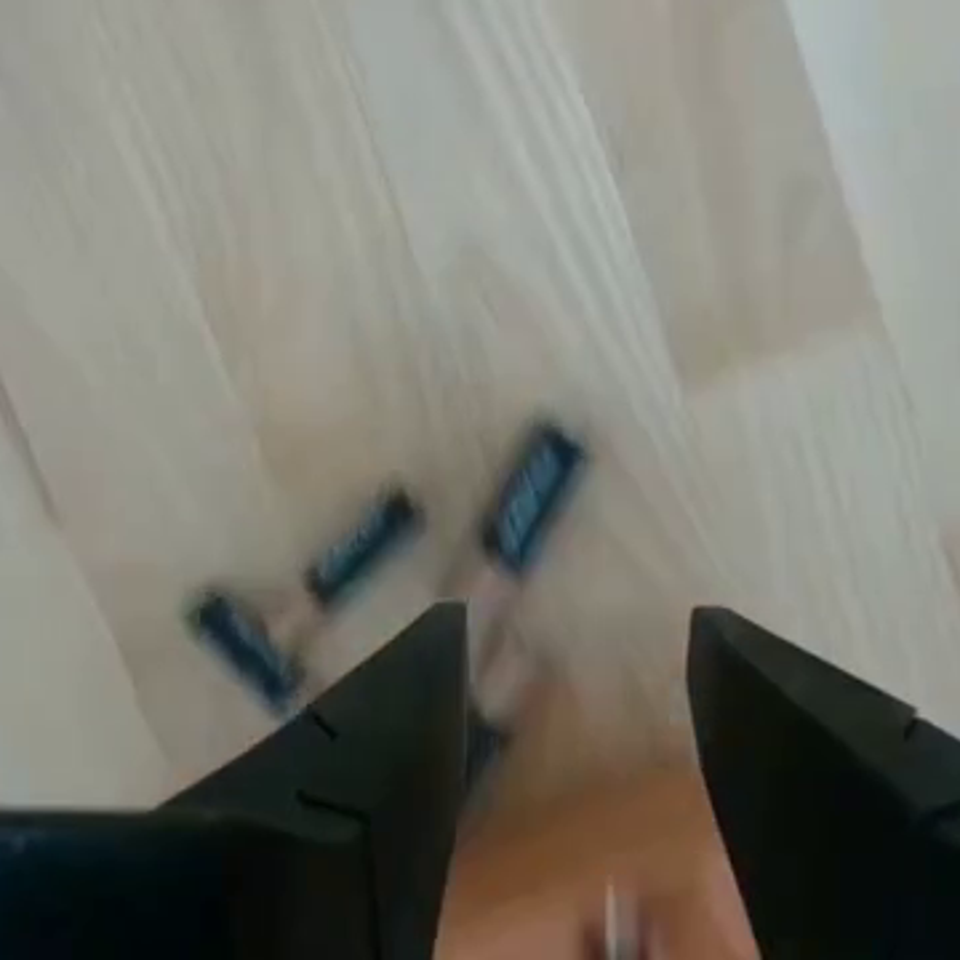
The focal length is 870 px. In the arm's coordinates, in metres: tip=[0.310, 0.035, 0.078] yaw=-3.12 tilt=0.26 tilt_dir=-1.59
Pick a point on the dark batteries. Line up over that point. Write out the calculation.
Dark batteries: at (358, 548)
Where the gripper would land: (549, 535)
Error right in the picture ≈ -0.042 m
Error up in the picture ≈ -0.002 m
Picture right, in the arm's axes = (cos(yaw), sin(yaw)) = (cos(-3.12), sin(-3.12)) = (-1.000, -0.022)
Picture up, in the arm's axes = (-sin(yaw), cos(yaw)) = (0.022, -1.000)
Move = error right · picture right + error up · picture up = -0.042 · (-1.000, -0.022) + (-0.002) · (0.022, -1.000) = (0.042, 0.003) m
Goal = tip + move = (0.310, 0.035) + (0.042, 0.003) = (0.352, 0.038) m
Distance to move = √(0.042² + 0.003²) = 0.042 m
Already lined up (within 0.02 m)? 0.042 ≥ 0.02, so no
